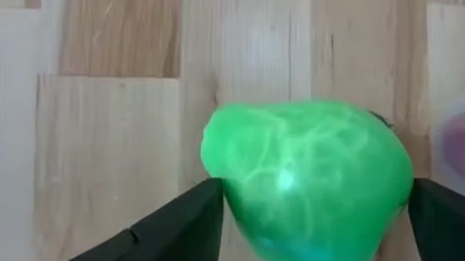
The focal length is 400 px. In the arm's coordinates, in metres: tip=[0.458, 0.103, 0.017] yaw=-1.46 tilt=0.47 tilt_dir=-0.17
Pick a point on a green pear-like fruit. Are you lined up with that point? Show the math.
Green pear-like fruit: at (308, 157)
Where the gripper would land: (325, 200)
Error right in the picture ≈ -0.008 m
Error up in the picture ≈ 0.012 m
Picture right, in the arm's axes = (cos(yaw), sin(yaw)) = (cos(-1.46), sin(-1.46)) = (0.111, -0.994)
Picture up, in the arm's axes = (-sin(yaw), cos(yaw)) = (0.994, 0.111)
Move = error right × picture right + error up × picture up = -0.008 × (0.111, -0.994) + 0.012 × (0.994, 0.111) = (0.011, 0.009) m
Goal = tip + move = (0.458, 0.103) + (0.011, 0.009) = (0.469, 0.112) m
Length of the move = √(0.011² + 0.009²) = 0.014 m
Lined up (within 0.02 m)? 0.014 < 0.02, so yes
